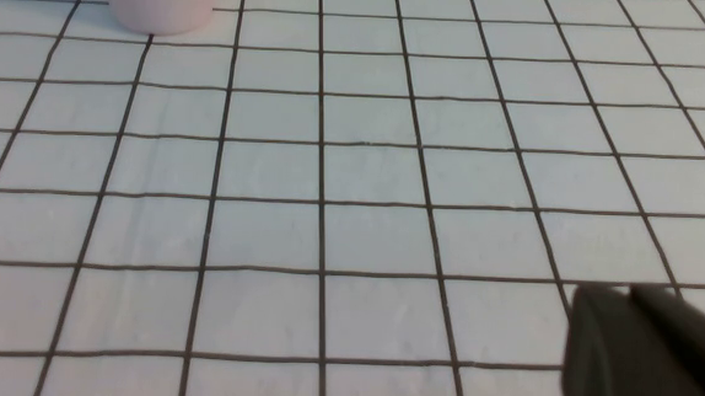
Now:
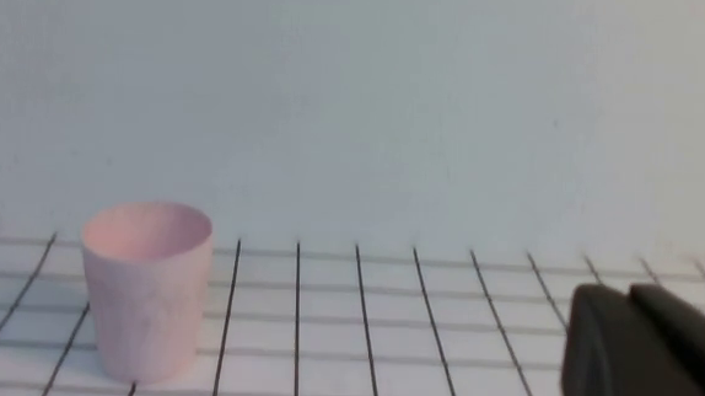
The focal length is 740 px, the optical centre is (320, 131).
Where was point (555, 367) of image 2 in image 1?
[598, 26]
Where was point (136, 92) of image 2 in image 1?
out of view
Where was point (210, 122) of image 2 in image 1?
out of view
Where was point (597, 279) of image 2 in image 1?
out of view
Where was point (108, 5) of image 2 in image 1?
out of view
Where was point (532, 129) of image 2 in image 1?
out of view
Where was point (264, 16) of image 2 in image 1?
out of view
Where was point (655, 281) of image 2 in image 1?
out of view
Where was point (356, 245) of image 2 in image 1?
out of view
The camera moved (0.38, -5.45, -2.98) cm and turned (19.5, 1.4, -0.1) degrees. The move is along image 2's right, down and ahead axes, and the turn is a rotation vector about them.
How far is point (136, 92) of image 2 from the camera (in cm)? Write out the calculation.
In image 1: out of view, so can't triangulate
Estimated depth ~ 51.6 cm
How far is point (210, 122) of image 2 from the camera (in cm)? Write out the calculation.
In image 1: out of view, so can't triangulate
Estimated depth ~ 52.4 cm
